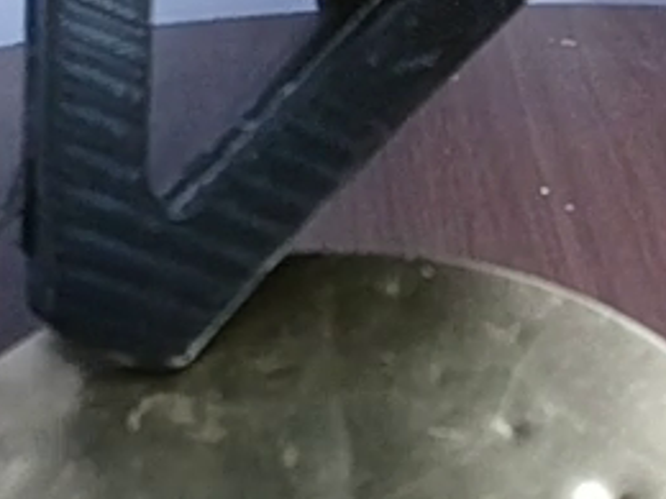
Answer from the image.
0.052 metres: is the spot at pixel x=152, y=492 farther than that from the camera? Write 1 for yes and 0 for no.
1

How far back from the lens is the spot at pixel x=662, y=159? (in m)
It's 0.265 metres away.

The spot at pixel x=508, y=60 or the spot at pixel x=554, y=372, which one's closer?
I'd say the spot at pixel x=554, y=372.

